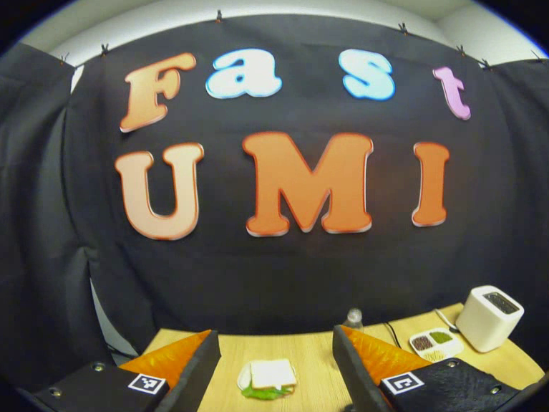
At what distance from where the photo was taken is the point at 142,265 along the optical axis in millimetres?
582

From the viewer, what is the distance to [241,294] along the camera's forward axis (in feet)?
1.95

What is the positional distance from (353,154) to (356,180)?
76 mm

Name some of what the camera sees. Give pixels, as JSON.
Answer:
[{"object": "sandwich plate", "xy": [267, 379]}, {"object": "cable", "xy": [396, 341]}]

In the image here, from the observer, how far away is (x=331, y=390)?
0.31 meters

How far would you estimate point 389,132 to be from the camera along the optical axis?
0.53m

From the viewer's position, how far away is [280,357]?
17.46 inches

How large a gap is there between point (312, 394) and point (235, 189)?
566 mm

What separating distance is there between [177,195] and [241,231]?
200 mm

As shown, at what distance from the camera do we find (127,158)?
538 mm

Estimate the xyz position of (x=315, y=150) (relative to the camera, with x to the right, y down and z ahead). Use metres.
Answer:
(0.100, -0.157, 0.543)

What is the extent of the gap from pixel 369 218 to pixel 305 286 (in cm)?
27.2

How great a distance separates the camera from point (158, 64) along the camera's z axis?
514 mm

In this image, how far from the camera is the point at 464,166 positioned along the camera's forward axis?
0.54m

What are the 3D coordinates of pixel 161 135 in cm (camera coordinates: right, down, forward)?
(-30.3, -22.3, 54.0)
